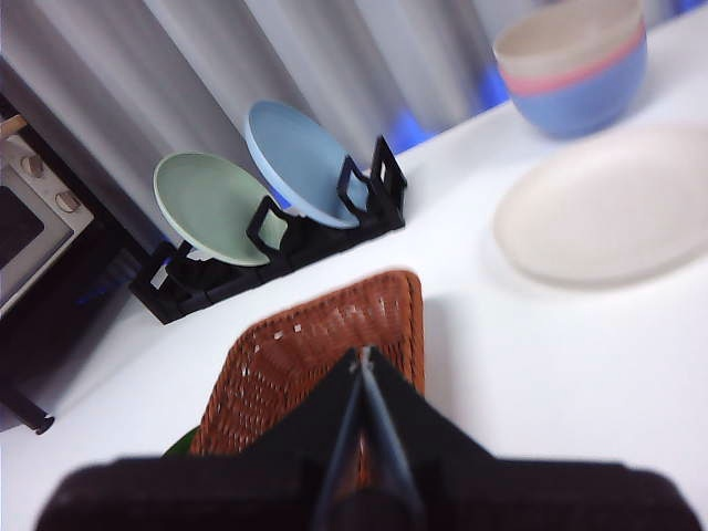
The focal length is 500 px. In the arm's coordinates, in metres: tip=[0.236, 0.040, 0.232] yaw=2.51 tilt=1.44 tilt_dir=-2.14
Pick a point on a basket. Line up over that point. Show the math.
Basket: pixel (299, 375)
Where the gripper would land: below the image
Gap right in the image: about -0.159 m
Gap up in the image: about 0.264 m
Image right, in the arm's axes = (cos(yaw), sin(yaw)) = (cos(2.51), sin(2.51)) = (-0.807, 0.590)
Image up, in the arm's axes = (-sin(yaw), cos(yaw)) = (-0.590, -0.807)
Move = gap right * image right + gap up * image up = -0.159 * (-0.807, 0.590) + 0.264 * (-0.590, -0.807) = (-0.027, -0.307) m
Target = tip + move = (0.236, 0.040) + (-0.027, -0.307) = (0.209, -0.267) m
Length of the move = sqrt((-0.027)^2 + (-0.307)^2) = 0.308 m
Lined up already (within 0.02 m)? 0.308 >= 0.02, so no
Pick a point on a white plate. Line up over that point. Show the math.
White plate: pixel (602, 205)
Where the gripper would land: below the image
Gap right in the image: about 0.155 m
Gap up in the image: about 0.332 m
Image right, in the arm's axes = (cos(yaw), sin(yaw)) = (cos(2.51), sin(2.51)) = (-0.807, 0.590)
Image up, in the arm's axes = (-sin(yaw), cos(yaw)) = (-0.590, -0.807)
Move = gap right * image right + gap up * image up = 0.155 * (-0.807, 0.590) + 0.332 * (-0.590, -0.807) = (-0.321, -0.176) m
Target = tip + move = (0.236, 0.040) + (-0.321, -0.176) = (-0.085, -0.136) m
Length of the move = sqrt((-0.321)^2 + (-0.176)^2) = 0.366 m
Lined up already (within 0.02 m)? 0.366 >= 0.02, so no
